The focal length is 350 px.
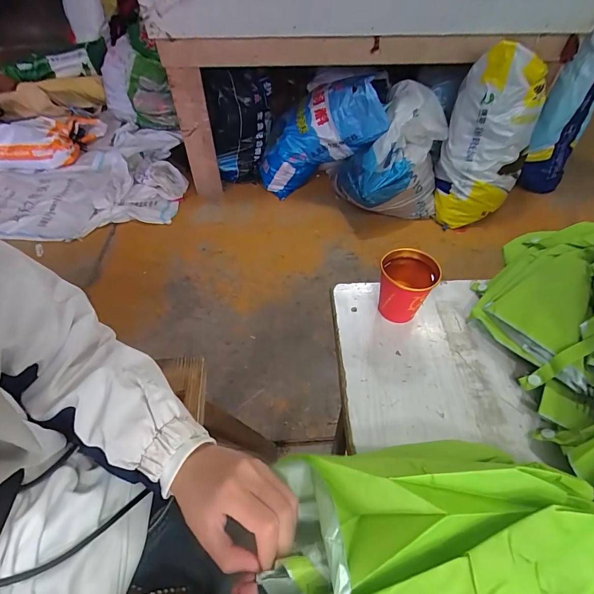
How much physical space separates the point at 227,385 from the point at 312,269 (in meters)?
0.653

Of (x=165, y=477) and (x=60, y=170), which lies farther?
(x=60, y=170)

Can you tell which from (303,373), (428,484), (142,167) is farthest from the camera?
(142,167)

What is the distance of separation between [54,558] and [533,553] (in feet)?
1.204

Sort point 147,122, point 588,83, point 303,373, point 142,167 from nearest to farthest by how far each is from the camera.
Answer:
point 303,373 → point 588,83 → point 142,167 → point 147,122

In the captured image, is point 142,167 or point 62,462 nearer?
point 62,462

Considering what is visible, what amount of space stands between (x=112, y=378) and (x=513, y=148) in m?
1.726

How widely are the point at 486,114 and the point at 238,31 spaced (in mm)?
1041

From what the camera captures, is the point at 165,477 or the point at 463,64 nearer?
the point at 165,477

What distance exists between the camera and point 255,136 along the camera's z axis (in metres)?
1.862

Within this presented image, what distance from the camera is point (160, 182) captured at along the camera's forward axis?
187.5cm

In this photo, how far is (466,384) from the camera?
0.434 m

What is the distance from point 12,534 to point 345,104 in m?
1.658

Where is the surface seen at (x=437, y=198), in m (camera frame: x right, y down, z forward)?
(0.669, -0.470, 1.680)

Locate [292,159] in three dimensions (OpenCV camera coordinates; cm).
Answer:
(-2.4, -68.0, 174.5)

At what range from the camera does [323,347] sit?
1.337 m

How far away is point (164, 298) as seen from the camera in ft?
5.002

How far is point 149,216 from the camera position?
1.839 meters

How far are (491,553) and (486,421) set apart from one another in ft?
0.615

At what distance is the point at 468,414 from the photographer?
411mm

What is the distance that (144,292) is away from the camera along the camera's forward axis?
157.2 centimetres

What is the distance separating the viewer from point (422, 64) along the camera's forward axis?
152.1 centimetres

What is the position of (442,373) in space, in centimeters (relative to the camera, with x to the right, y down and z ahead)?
(18.4, 9.6, 44.5)
